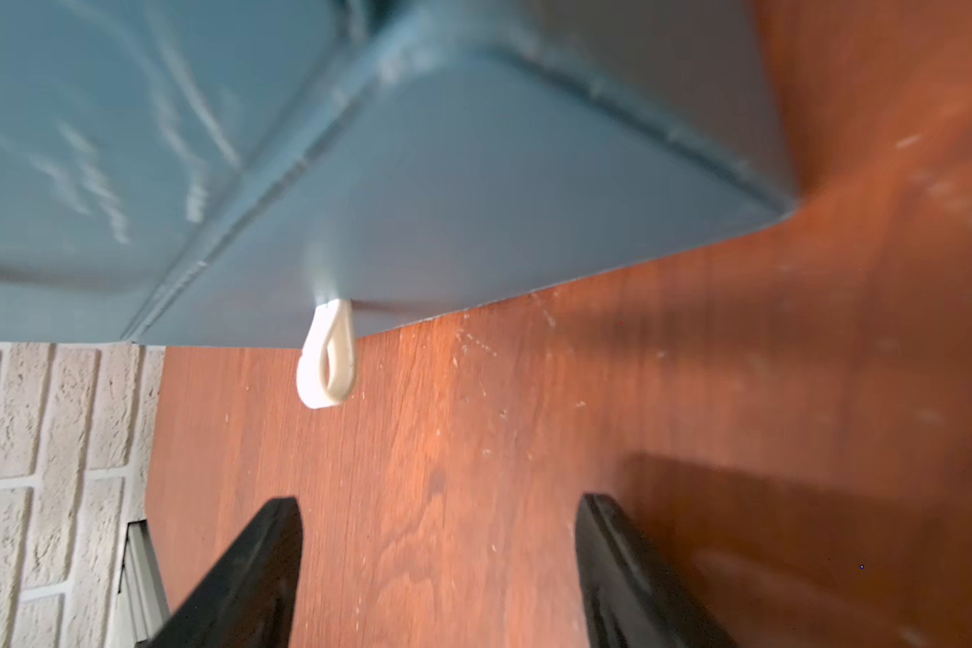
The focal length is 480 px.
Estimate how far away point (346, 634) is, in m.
0.164
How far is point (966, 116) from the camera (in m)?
0.060
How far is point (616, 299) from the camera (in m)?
0.096
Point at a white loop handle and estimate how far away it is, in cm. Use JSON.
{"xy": [326, 362], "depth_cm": 11.2}
